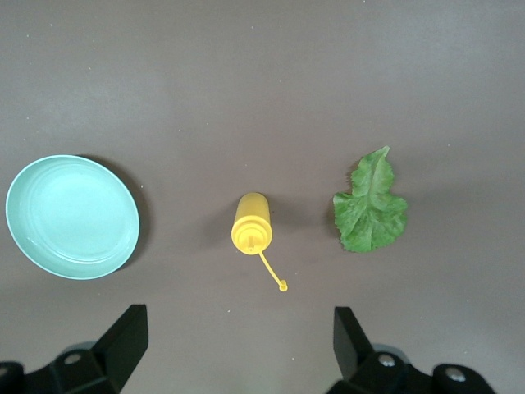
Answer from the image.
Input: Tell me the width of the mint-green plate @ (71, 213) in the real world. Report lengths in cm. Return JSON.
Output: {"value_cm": 19.9}
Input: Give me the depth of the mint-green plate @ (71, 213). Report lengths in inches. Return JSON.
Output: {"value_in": 19.5}
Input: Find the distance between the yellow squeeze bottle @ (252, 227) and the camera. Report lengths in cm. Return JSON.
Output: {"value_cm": 35.7}
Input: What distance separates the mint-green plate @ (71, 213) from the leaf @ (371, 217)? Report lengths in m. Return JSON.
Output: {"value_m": 0.472}
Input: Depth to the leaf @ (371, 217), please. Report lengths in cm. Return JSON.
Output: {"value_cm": 50.1}
